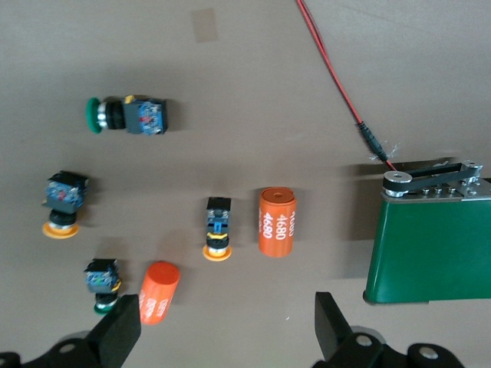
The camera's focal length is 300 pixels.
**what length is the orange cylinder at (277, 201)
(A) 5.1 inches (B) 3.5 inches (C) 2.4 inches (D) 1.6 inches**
(B)

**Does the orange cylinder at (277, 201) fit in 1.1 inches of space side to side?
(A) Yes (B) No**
(B)

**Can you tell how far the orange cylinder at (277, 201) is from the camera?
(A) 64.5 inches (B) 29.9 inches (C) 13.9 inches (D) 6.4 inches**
(C)

